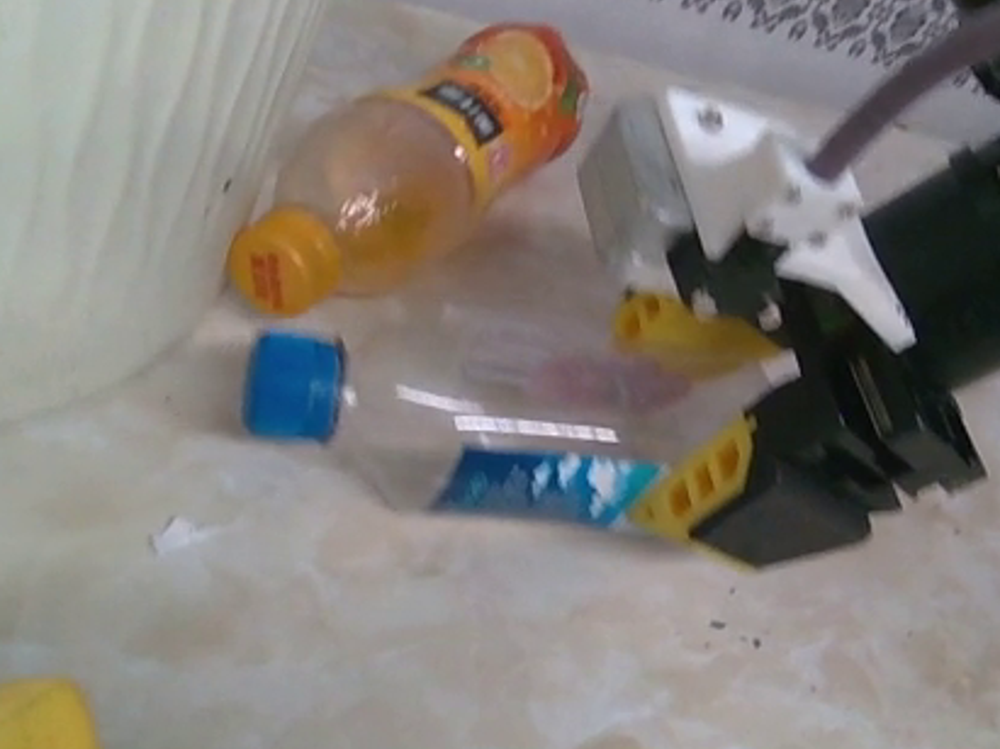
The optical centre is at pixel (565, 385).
If the gripper had to move its fingertip point to the orange bottle, what x, y, z displacement in cm along the camera axes (x forward, y left, z up) would that be?

(23.2, 5.2, 10.8)

